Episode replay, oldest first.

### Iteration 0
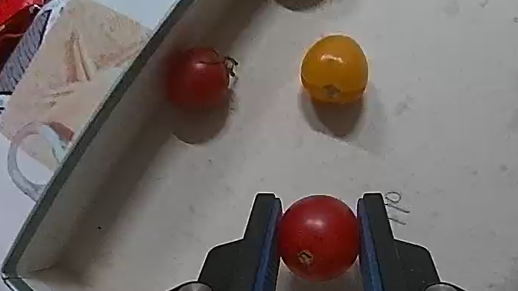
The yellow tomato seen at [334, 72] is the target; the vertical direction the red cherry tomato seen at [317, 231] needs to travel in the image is up.

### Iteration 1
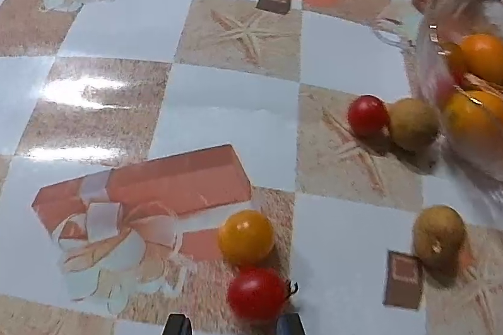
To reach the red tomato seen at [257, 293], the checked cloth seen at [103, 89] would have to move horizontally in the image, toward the right.
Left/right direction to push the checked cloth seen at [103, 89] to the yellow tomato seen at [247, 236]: right.
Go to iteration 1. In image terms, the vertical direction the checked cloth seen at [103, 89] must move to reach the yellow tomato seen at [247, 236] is down.
